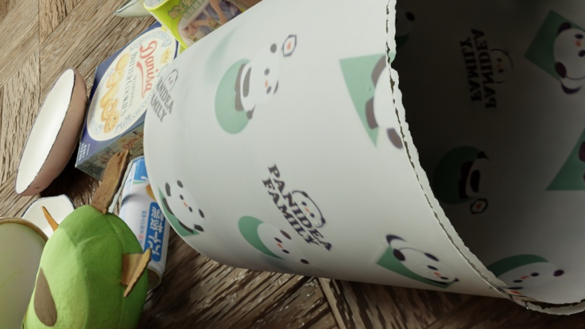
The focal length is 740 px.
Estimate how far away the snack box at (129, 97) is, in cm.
92.1
